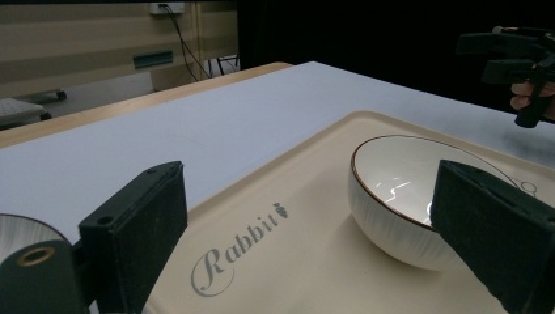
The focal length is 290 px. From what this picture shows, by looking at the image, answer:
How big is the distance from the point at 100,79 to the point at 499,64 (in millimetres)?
1422

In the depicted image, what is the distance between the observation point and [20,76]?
1043 mm

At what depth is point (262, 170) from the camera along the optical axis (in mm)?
286

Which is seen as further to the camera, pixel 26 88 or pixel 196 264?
pixel 26 88

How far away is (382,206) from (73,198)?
25.5 centimetres

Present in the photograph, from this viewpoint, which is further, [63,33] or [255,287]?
[63,33]

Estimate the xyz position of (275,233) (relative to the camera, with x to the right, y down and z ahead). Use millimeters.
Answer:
(-2, 61, 228)

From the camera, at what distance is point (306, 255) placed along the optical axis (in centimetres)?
21.2

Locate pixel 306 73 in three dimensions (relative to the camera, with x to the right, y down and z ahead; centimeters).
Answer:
(6.2, -17.6, 60.1)

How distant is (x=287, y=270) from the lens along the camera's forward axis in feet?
0.66

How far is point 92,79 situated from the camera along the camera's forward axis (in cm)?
122.9

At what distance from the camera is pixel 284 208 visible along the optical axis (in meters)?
0.25

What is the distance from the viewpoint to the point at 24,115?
137.6 cm

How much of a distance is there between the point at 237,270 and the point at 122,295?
146 mm

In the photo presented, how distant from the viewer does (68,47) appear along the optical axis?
1.11 metres

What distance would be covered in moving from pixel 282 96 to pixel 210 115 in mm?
141

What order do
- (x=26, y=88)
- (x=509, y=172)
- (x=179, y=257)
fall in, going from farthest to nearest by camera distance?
1. (x=26, y=88)
2. (x=509, y=172)
3. (x=179, y=257)

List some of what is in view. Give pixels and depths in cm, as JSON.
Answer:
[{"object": "bowl", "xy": [399, 190], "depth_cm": 24.4}]
